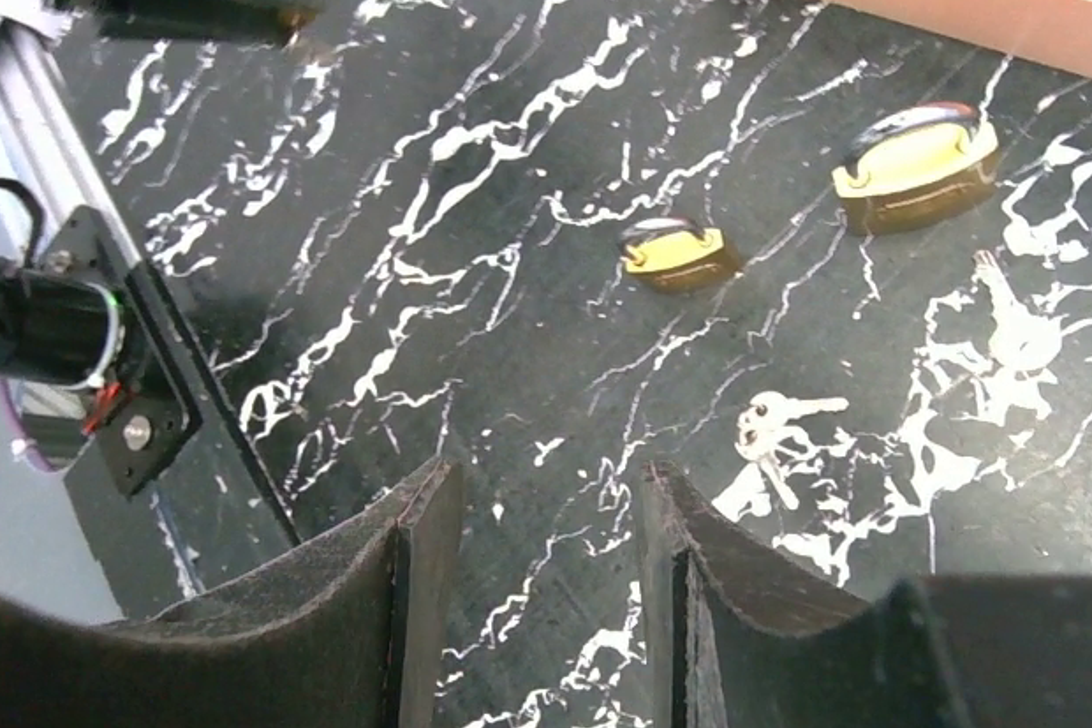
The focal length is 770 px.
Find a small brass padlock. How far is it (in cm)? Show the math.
Location: (678, 256)
Edge pixels: (622, 261), (731, 247)
Size in pixels = √((731 - 622)² + (261 - 247)²) = 110 px
Actual size ≈ 4.0 cm
Depth = focal length × actual size / size in pixels = 770 × 4.0 / 110 = 28.0 cm
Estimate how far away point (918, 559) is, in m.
0.254
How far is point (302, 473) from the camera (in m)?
0.381
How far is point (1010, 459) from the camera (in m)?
0.247
